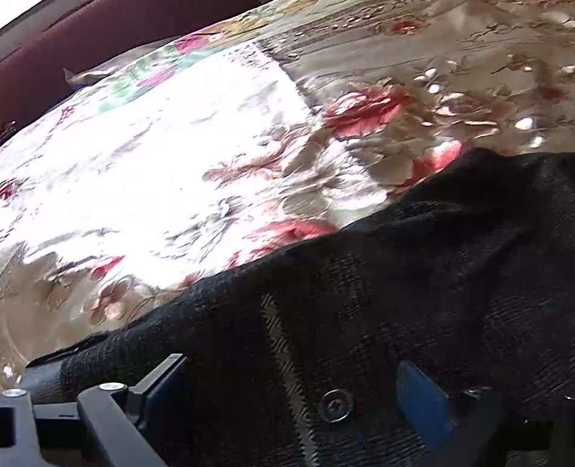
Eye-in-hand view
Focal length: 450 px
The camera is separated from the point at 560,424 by 7 cm.
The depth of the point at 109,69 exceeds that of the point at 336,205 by 142 cm.
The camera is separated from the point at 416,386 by 11 cm.
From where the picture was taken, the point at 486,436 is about 7 cm away.
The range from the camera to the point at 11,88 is 178 cm.
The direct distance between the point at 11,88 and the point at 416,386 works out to 228 cm.
